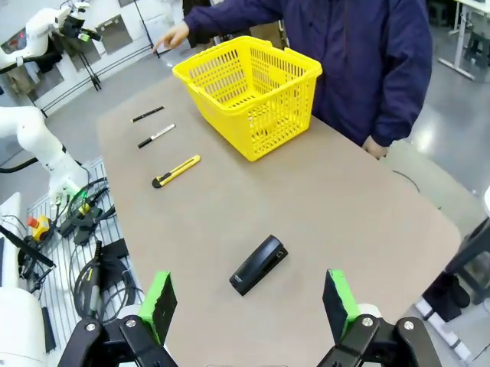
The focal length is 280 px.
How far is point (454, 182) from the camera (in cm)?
148.6
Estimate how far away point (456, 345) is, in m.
0.90
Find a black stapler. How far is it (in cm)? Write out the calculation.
Pixel: (269, 254)
Opposite edges: (235, 288), (280, 242)
Span in the image = √((280 − 235)² + (288 − 242)²) = 64 px
Real span ≈ 11.3 cm
Depth = focal length × real span / span in the image = 280 × 11.3 / 64 = 49.4 cm
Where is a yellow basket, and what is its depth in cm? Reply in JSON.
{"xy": [250, 87], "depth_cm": 85.9}
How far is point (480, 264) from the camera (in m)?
1.04
